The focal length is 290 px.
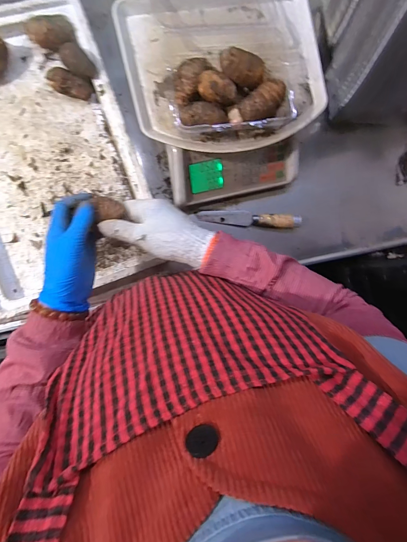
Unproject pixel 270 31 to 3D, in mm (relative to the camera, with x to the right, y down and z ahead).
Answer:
(106, -381, 466)

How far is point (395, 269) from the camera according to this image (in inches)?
20.41

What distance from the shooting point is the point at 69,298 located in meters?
0.347

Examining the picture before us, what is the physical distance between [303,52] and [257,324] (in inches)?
18.78

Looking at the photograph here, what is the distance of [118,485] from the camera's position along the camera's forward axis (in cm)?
17.2

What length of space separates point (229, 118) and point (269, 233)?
23.7 cm

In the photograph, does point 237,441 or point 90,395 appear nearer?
point 237,441

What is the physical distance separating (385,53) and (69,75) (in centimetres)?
49.6

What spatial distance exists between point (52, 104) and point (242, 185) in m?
0.357

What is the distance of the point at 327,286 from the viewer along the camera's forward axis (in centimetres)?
37.4

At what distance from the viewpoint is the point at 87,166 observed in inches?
20.11

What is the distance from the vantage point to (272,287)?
0.359 meters

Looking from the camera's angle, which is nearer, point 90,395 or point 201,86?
point 90,395

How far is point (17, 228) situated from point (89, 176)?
14.8cm

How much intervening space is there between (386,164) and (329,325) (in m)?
0.586

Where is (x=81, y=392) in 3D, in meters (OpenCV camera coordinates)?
(-0.098, 0.097, 0.236)

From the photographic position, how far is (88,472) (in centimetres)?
18.8

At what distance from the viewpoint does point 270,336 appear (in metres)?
0.236

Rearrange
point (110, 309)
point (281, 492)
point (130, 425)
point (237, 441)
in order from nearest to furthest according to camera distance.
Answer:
point (281, 492) → point (237, 441) → point (130, 425) → point (110, 309)

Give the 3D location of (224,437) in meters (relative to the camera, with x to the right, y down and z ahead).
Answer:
(0.013, 0.100, 0.176)

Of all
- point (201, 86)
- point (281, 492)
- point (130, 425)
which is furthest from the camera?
point (201, 86)

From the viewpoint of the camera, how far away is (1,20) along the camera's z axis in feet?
1.551

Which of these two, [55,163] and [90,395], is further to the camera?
[55,163]
